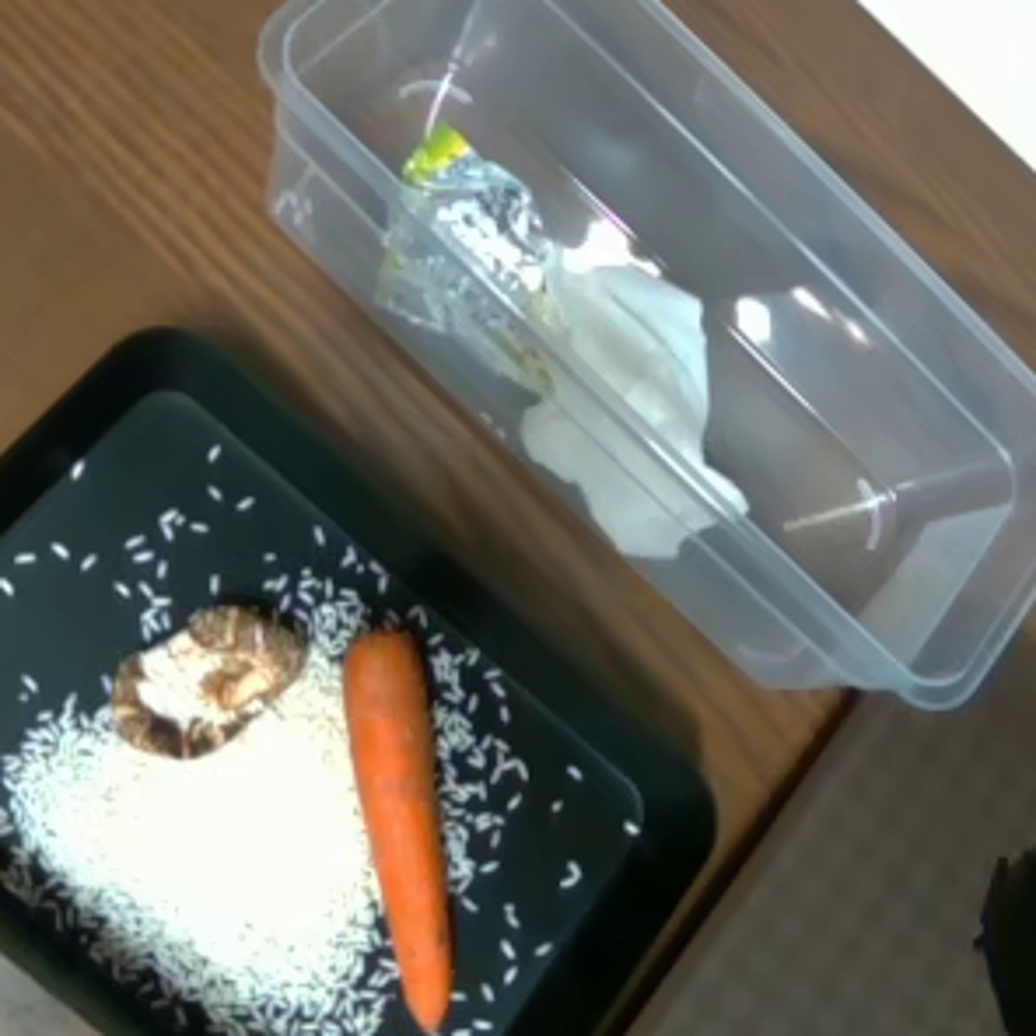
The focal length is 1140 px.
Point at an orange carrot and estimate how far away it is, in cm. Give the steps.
Position in the image: (390, 715)
Edges: (376, 631), (433, 1029)
Size in pixels = √((433 − 376)² + (1029 − 631)²) = 402 px
Physical size ≈ 13.6 cm
Distance = focal length × physical size / size in pixels = 1140 × 13.6 / 402 = 38.6 cm
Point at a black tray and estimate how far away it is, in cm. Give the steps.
Position in the image: (162, 425)
Edges: (75, 1004), (450, 560)
Size in pixels = √((450 − 75)² + (1004 − 560)²) = 581 px
Physical size ≈ 19.6 cm
Distance = focal length × physical size / size in pixels = 1140 × 19.6 / 581 = 38.5 cm
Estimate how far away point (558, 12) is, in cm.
43.0
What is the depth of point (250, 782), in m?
0.395
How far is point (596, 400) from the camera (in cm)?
37.2
